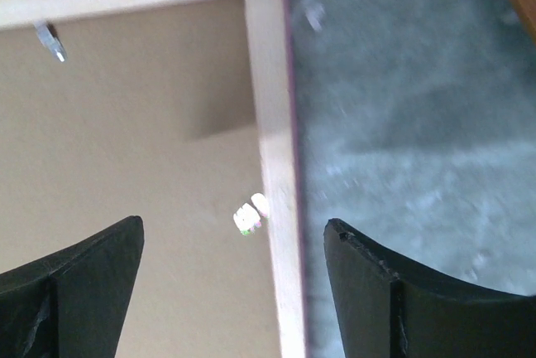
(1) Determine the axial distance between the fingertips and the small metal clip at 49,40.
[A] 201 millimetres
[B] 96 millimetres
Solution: B
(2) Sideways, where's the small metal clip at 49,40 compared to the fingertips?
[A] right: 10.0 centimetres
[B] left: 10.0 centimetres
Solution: B
